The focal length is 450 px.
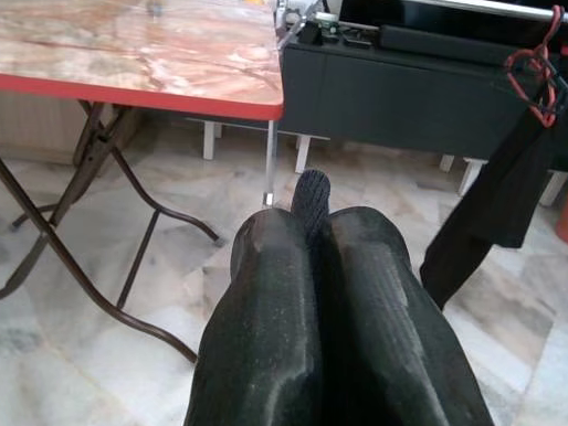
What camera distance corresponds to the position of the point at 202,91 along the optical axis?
0.490 m

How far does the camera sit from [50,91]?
48.8cm

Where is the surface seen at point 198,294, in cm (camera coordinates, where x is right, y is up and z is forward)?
(-23.0, -21.9, 121.7)

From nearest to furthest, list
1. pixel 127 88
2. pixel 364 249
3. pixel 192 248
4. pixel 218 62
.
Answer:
pixel 364 249
pixel 127 88
pixel 218 62
pixel 192 248

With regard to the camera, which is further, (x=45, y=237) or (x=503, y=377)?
(x=503, y=377)

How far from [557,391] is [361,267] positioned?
1.310m

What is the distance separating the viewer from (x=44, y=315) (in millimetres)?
1077

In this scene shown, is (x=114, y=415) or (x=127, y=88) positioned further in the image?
(x=114, y=415)

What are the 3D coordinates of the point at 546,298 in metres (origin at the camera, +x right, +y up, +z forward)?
(0.823, -0.269, 1.417)

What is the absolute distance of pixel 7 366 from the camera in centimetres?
95.3

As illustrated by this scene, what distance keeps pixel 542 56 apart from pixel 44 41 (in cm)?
90.9

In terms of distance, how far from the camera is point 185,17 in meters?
0.804

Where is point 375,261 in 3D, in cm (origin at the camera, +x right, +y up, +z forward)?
(1.5, -0.8, 7.4)

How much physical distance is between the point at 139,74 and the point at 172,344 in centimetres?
65.3

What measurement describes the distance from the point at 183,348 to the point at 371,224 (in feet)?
3.208

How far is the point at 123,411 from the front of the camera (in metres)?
0.915

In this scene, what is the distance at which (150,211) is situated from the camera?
4.947 ft

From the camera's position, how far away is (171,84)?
1.622ft

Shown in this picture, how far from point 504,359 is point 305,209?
1.281 metres

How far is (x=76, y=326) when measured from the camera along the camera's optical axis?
41.98 inches

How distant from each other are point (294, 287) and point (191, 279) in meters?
1.231

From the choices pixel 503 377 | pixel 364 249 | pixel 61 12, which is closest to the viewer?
pixel 364 249

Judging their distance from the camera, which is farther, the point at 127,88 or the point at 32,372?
the point at 32,372
